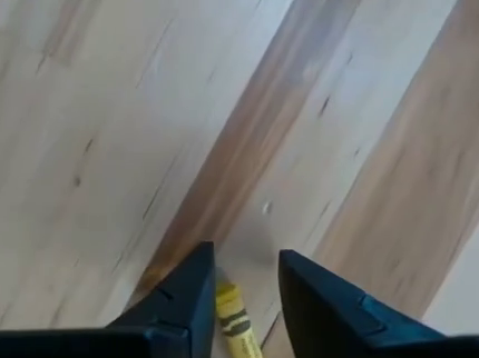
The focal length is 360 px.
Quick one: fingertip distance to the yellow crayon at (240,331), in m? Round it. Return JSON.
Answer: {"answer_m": 0.02}
